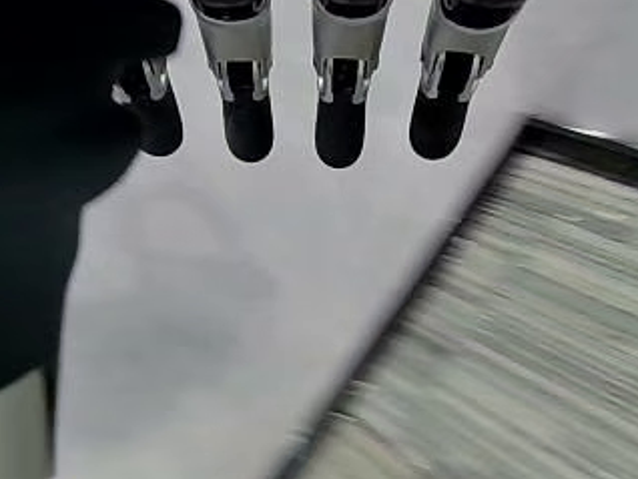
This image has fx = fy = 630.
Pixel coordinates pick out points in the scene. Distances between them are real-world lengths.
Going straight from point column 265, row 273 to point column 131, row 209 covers 0.134 meters.
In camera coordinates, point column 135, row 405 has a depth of 0.429 meters.
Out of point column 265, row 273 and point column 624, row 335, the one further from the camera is point column 624, row 335.
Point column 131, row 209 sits 0.372 meters from the camera.
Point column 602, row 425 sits 0.629 meters from the camera.
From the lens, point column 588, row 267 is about 0.719 meters away.
